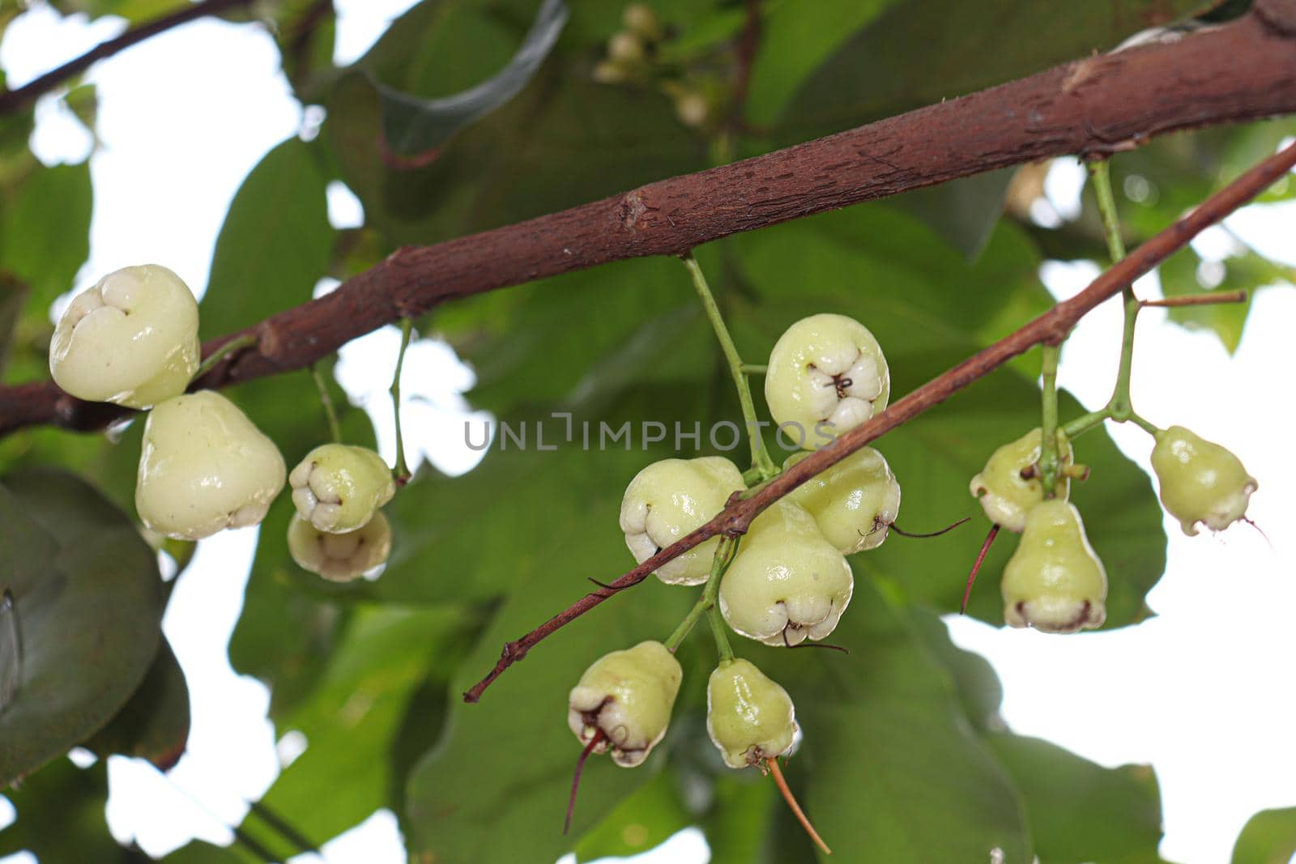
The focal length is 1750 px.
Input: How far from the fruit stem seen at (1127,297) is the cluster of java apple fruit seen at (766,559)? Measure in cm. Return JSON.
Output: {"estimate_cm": 11.7}
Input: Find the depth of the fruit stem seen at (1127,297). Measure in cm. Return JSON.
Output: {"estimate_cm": 44.5}
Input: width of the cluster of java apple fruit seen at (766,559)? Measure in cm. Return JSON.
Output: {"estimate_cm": 6.9}
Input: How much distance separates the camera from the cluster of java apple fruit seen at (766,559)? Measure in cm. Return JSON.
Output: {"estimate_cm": 47.4}
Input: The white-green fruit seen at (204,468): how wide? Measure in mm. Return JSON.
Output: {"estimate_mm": 44}
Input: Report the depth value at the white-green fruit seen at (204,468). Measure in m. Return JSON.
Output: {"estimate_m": 0.529}
